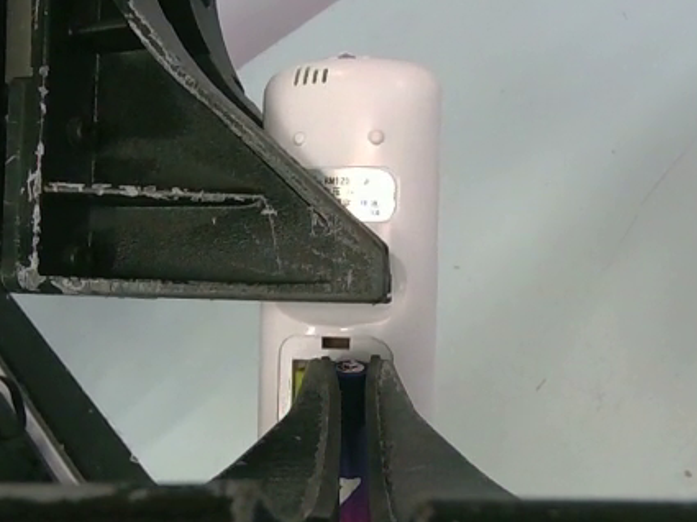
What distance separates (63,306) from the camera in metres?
0.556

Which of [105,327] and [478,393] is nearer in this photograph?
[478,393]

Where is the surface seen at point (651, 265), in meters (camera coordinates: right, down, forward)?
(0.228, 0.003, 0.476)

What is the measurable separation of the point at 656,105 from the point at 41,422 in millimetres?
581

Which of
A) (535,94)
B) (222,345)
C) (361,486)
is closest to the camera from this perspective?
(361,486)

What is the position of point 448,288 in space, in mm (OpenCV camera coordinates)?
(77, 21, 495)

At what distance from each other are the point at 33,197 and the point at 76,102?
2.6 centimetres

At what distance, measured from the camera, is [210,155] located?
152 mm

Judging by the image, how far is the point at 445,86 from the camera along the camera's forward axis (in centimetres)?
63.4

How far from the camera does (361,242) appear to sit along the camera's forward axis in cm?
14.3

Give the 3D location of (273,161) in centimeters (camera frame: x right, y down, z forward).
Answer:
(-1.7, -2.2, 14.6)

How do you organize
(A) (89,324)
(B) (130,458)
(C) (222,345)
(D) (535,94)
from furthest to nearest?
1. (D) (535,94)
2. (A) (89,324)
3. (C) (222,345)
4. (B) (130,458)

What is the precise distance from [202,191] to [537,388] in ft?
1.122

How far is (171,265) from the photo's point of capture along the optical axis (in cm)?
15.4

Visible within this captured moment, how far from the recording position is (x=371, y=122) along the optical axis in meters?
0.154

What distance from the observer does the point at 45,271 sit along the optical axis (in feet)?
0.485

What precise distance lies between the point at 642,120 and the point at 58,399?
1.782 feet

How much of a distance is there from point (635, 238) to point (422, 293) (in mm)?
394

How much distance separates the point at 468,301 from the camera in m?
0.485

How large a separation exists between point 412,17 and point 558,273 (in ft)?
1.202

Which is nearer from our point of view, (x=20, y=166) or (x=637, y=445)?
(x=20, y=166)

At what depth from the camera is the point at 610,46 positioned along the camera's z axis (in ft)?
2.056

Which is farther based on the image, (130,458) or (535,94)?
(535,94)
